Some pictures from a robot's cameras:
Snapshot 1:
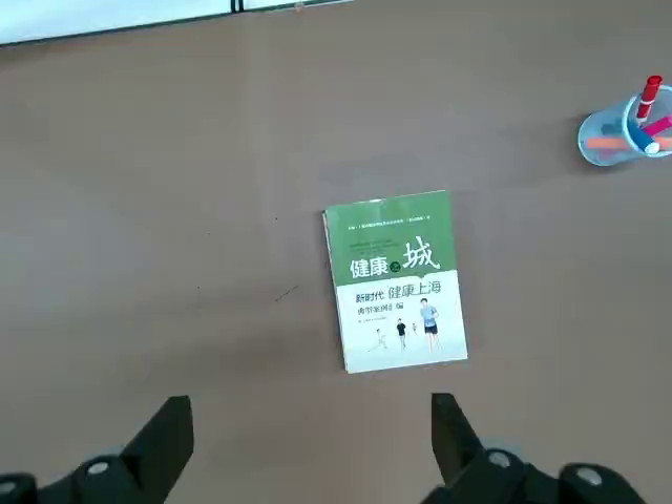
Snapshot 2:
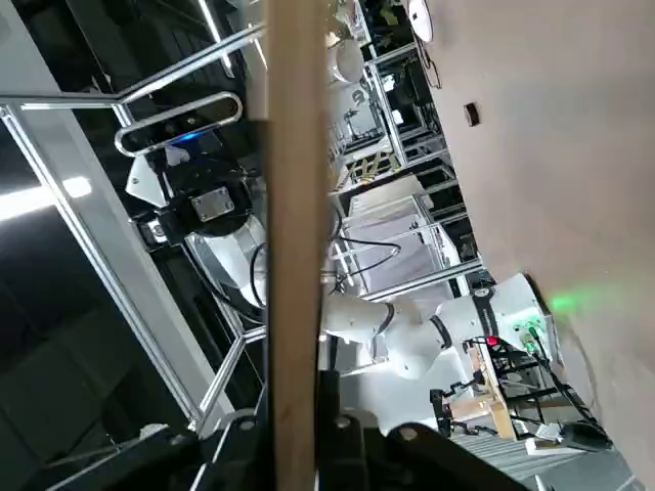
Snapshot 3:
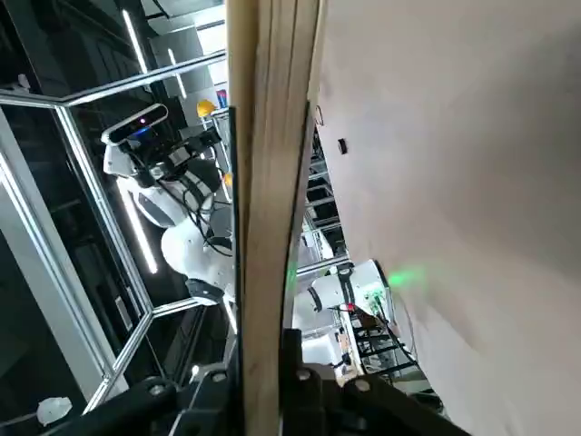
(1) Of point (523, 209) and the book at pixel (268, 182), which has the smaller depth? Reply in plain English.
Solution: Looking at point (523, 209) and the book at pixel (268, 182), what sits nearer the lens is the book at pixel (268, 182).
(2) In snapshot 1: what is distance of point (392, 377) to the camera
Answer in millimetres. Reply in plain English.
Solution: Measured from the camera, point (392, 377) is 621 mm away.
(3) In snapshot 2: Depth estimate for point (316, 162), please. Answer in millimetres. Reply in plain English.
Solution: The distance between the lens and point (316, 162) is 88 mm.
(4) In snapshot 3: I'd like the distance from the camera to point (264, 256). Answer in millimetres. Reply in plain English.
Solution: Point (264, 256) sits 97 mm from the camera.
